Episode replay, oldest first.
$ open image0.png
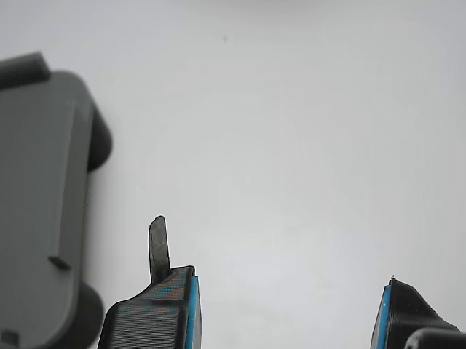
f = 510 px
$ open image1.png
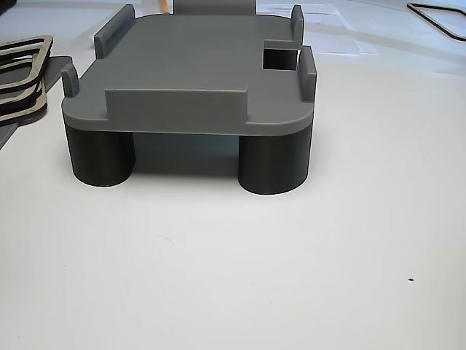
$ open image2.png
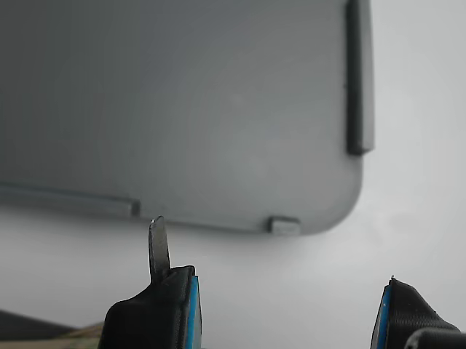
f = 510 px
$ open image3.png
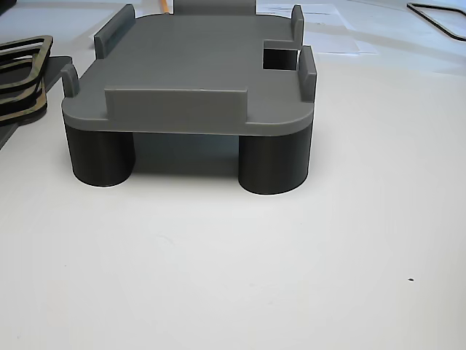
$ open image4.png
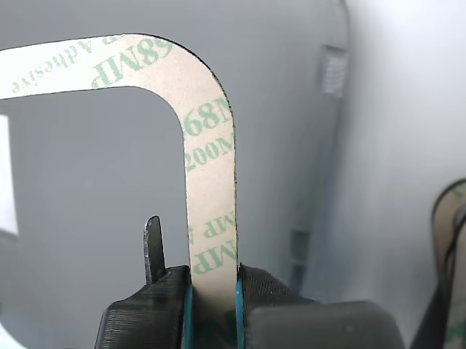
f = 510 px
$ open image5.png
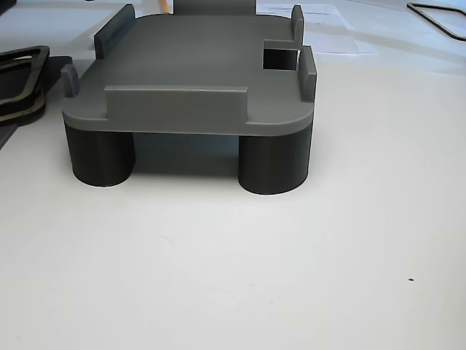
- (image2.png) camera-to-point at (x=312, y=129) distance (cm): 24.8
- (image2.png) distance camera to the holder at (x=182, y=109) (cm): 25.2
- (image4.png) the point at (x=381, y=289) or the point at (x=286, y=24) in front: point at (x=286, y=24)
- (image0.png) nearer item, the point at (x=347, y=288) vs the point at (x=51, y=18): point at (x=347, y=288)
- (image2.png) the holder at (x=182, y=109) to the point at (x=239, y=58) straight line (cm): 4.0
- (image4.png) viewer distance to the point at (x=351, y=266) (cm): 25.7
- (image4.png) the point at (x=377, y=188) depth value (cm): 23.5
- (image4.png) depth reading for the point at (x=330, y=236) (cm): 25.2
